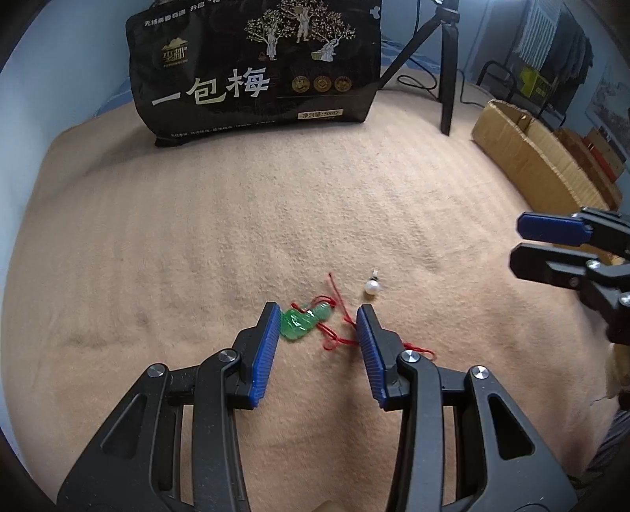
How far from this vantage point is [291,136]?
0.212 m

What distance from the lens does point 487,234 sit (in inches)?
6.72

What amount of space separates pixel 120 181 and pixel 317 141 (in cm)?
19.7

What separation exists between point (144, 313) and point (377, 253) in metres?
0.154

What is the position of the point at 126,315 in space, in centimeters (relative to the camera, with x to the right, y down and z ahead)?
(-12.1, 4.2, 11.5)

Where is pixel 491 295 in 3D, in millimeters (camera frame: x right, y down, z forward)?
(128, 34, 142)

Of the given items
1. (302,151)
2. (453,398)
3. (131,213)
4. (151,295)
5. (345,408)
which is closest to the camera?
(453,398)

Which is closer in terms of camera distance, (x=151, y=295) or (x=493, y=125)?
(x=151, y=295)

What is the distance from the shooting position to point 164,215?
0.156 m

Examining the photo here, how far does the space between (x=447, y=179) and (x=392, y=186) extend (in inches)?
2.62

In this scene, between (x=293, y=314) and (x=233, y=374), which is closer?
(x=233, y=374)

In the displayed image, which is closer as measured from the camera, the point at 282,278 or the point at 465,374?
the point at 465,374

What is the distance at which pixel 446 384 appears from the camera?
0.064m

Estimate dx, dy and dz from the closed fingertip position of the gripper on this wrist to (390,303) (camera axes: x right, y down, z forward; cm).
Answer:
(4.4, -0.2, 0.6)

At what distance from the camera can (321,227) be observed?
0.160 metres

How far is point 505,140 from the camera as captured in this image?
0.198 m

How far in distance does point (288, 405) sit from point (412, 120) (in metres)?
0.315

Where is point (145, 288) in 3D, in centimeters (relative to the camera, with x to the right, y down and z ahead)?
(-11.0, 2.6, 12.6)

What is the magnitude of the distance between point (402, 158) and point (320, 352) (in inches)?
7.24

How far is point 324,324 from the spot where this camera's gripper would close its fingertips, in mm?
8

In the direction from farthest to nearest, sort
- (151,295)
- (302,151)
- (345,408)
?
(302,151)
(151,295)
(345,408)

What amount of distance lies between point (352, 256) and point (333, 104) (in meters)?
0.157

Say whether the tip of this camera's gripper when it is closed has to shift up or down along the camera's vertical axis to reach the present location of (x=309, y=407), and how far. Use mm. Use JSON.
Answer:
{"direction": "down", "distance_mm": 45}

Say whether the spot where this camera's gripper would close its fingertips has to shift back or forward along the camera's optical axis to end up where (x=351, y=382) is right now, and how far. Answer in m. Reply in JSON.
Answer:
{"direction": "back", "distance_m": 0.018}

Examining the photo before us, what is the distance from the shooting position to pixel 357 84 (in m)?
0.194

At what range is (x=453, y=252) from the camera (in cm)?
15.9

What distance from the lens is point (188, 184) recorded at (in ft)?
0.566
